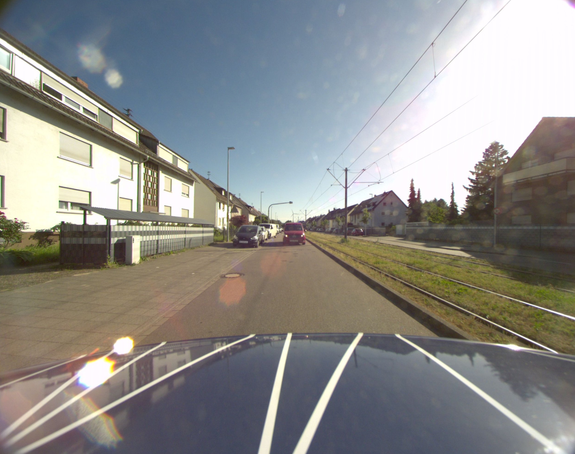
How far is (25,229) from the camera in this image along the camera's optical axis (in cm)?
840

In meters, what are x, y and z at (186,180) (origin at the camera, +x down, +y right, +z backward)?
(-5.28, -11.37, -23.85)

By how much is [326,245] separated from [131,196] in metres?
15.6

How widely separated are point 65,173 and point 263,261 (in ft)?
37.0

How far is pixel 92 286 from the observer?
533cm

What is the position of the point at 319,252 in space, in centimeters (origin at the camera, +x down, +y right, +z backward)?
(167, 210, -1390)

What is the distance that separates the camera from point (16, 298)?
4.31 metres

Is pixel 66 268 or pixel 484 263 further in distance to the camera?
pixel 484 263

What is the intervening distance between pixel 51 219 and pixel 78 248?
6444 mm

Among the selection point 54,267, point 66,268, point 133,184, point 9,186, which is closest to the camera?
point 66,268

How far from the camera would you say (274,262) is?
972cm

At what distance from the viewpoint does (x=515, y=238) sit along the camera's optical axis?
52.8 ft

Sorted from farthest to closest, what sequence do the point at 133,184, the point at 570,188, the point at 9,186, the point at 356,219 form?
the point at 356,219, the point at 570,188, the point at 133,184, the point at 9,186

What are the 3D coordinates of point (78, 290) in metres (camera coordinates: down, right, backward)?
(1.48, -4.92, -4.99)

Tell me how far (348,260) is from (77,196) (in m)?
14.9

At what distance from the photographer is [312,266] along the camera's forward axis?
894cm

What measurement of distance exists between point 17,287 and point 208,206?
30396 millimetres

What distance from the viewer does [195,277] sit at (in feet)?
22.4

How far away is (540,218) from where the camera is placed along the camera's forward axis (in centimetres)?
1950

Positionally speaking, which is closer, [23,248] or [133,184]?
[23,248]

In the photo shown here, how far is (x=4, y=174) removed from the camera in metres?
8.71

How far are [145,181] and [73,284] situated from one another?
14.1 meters

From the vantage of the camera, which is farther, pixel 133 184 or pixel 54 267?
pixel 133 184
